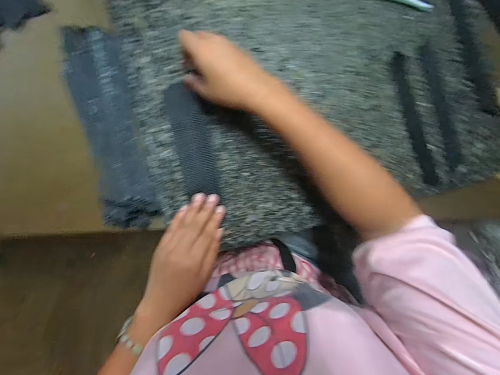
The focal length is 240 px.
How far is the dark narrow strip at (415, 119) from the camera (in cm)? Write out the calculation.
Opposite edges: (395, 51), (431, 186)
Real size ≈ 22.1 cm
Size in the image = √((431 - 395)² + (186 - 51)²) = 140 px
Depth = focal length × real size / size in the image = 240 × 22.1 / 140 = 37.9 cm
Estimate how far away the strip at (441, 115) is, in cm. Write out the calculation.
Opposite edges: (424, 44), (456, 167)
Real size ≈ 20.4 cm
Size in the image = √((456 - 424)² + (167 - 44)²) = 127 px
Depth = focal length × real size / size in the image = 240 × 20.4 / 127 = 38.6 cm
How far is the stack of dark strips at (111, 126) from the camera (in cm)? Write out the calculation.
Opposite edges: (84, 27), (135, 228)
Real size ≈ 26.0 cm
Size in the image = √((135 - 84)² + (228 - 27)²) = 207 px
Depth = focal length × real size / size in the image = 240 × 26.0 / 207 = 30.1 cm
